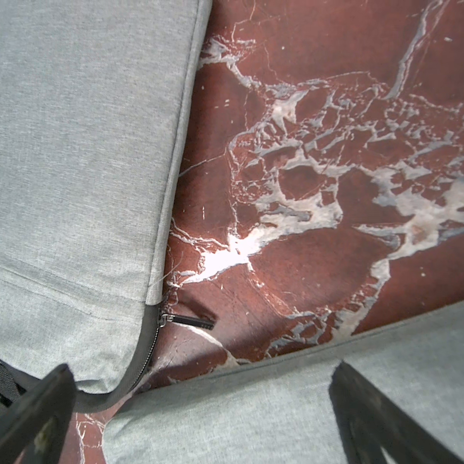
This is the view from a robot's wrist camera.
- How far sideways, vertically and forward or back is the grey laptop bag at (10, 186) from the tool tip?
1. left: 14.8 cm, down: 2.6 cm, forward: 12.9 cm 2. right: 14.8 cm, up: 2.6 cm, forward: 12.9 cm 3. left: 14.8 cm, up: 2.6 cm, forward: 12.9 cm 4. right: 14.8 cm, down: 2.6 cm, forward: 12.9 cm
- 3.
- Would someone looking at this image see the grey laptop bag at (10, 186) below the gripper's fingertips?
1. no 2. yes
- 1.
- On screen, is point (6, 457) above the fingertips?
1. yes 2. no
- 2.
